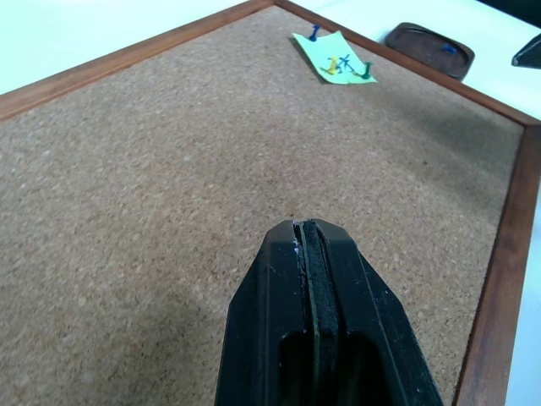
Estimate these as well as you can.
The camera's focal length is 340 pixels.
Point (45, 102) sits 8.0 inches from the camera.
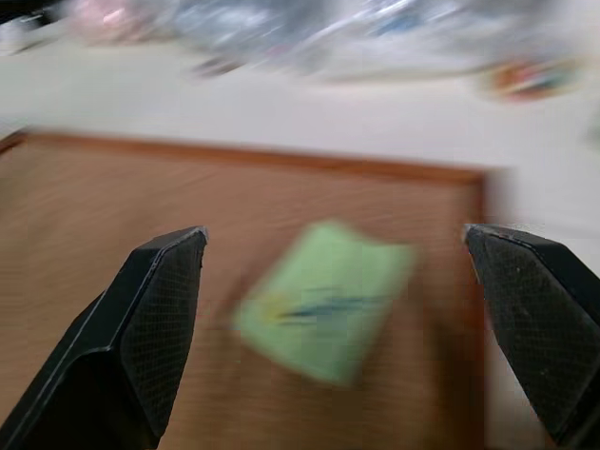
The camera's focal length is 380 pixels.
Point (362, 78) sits 13.8 inches from the camera.
